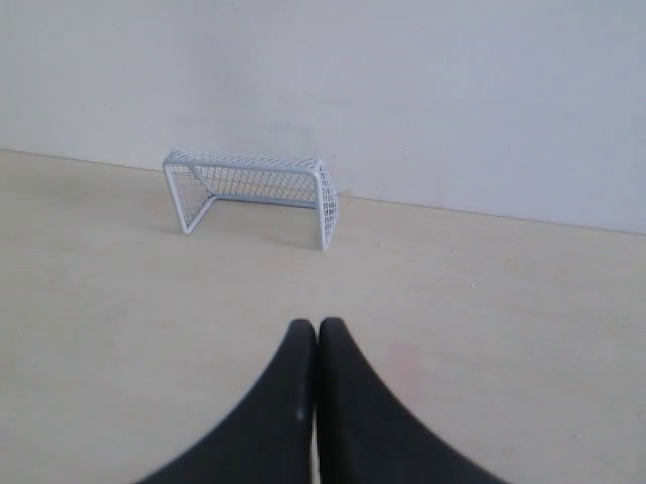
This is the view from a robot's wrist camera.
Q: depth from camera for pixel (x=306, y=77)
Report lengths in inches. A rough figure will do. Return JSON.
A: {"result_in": 24}
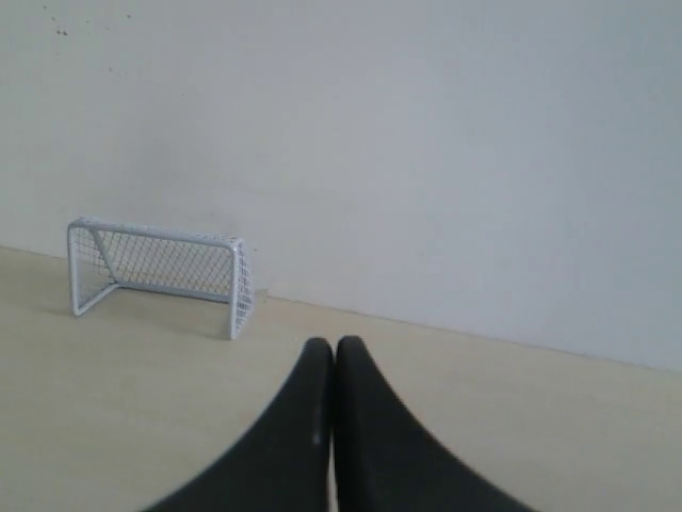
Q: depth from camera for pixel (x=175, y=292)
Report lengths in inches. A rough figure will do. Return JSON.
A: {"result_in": 28}
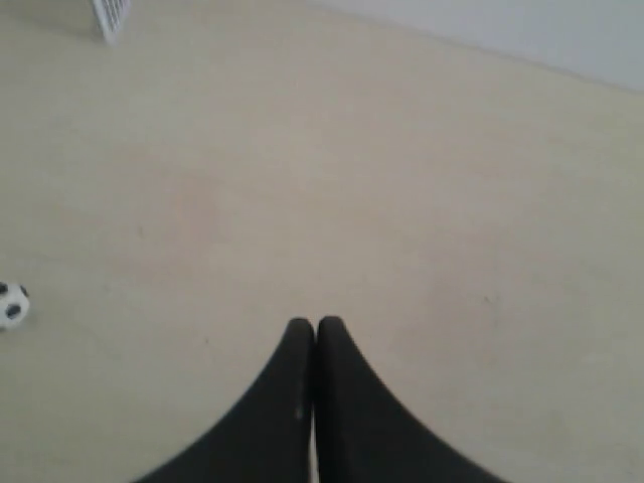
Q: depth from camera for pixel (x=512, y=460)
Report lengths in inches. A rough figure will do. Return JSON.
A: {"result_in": 15}
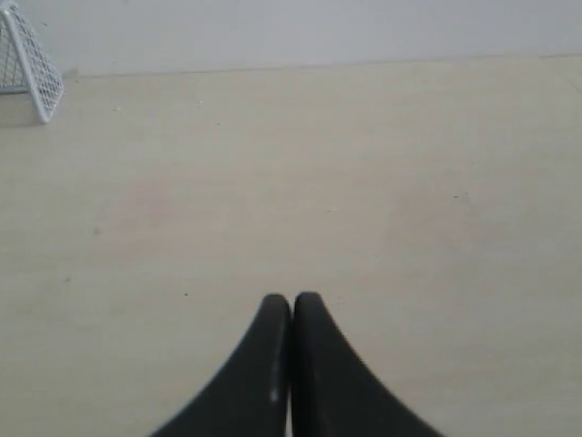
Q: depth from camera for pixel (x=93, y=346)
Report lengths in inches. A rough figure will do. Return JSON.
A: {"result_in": 13}
